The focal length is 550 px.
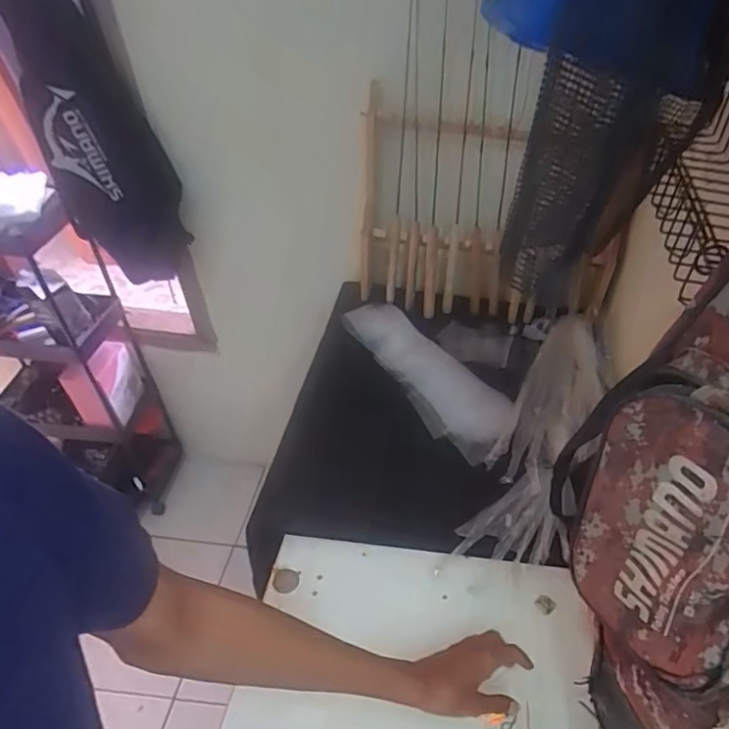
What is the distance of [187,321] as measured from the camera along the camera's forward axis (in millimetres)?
1433

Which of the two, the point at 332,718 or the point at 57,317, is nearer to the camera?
the point at 332,718

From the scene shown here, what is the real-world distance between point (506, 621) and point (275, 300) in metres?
0.941

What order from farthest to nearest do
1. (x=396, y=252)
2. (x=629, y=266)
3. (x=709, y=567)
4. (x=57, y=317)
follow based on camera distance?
(x=57, y=317) → (x=396, y=252) → (x=629, y=266) → (x=709, y=567)

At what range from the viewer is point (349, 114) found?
0.960m

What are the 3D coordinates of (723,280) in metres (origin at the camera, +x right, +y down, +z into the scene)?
(0.207, -0.048, 0.296)

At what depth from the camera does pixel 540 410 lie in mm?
875

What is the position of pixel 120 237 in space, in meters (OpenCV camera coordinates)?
(-0.414, -0.210, 1.093)

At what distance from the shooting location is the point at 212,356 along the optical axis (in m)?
1.493

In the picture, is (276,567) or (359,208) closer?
(276,567)

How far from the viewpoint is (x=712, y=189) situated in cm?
53.9

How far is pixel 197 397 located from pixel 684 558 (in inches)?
56.02

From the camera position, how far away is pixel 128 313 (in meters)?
1.467

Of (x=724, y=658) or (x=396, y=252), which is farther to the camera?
(x=396, y=252)

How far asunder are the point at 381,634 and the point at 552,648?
221 mm

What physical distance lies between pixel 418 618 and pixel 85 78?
977mm

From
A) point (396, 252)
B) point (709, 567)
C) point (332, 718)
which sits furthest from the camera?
point (396, 252)

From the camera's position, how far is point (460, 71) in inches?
31.58

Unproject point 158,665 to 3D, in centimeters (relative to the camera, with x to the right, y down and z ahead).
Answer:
(-15.0, 22.7, 41.3)

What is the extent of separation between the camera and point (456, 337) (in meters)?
1.077

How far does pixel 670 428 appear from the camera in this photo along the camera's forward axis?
312 mm

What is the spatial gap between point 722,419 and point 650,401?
0.155ft

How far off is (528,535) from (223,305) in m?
0.978
